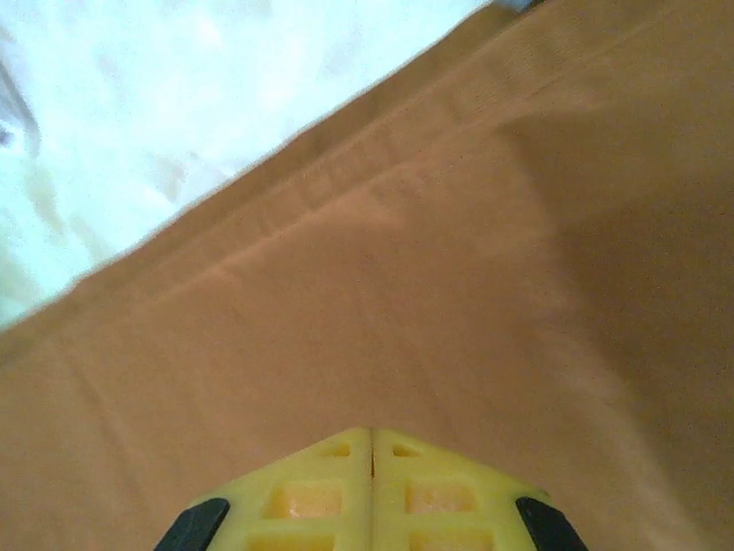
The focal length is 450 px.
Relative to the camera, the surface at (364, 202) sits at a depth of 16.2 cm.
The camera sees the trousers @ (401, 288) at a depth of 16.2 cm.
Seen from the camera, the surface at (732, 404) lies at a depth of 11.7 cm.
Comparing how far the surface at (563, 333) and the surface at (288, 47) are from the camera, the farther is the surface at (288, 47).
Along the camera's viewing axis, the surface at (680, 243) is 11.5 cm out.
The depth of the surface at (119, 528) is 33.5 cm.
